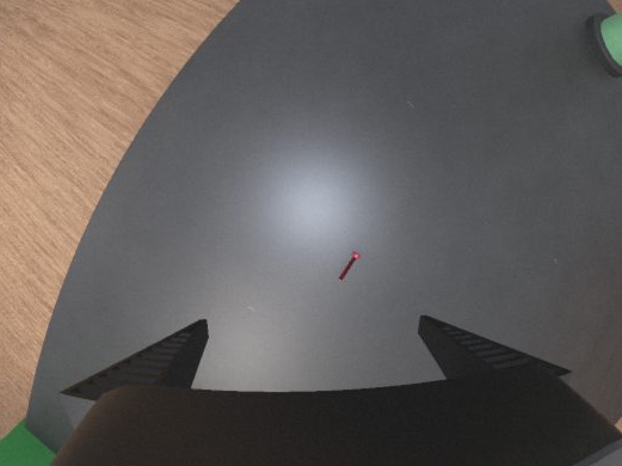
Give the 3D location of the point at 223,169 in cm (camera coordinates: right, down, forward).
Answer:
(-7.5, -5.6, 26.7)

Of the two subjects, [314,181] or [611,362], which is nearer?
[314,181]

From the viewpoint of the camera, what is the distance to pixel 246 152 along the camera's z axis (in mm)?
265

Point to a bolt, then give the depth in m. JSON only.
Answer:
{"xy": [349, 265], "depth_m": 0.276}

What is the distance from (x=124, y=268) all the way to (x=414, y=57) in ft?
1.119

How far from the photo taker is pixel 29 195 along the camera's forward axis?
1.014 meters

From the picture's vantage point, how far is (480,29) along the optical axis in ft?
0.823

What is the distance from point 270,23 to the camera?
9.78 inches

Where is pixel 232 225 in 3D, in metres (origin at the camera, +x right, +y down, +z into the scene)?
(-0.069, -0.007, 0.274)

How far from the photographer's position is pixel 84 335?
0.938 ft

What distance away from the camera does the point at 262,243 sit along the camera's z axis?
10.88 inches

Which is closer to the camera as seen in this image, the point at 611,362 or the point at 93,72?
the point at 611,362

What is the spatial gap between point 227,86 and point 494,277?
1.025ft

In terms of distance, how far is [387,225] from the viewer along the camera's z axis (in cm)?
27.7

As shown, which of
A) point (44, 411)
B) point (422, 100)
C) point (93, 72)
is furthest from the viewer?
point (93, 72)

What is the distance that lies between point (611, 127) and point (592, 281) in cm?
19.7

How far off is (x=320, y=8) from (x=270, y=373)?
35.4cm

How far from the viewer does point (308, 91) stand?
10.20 inches
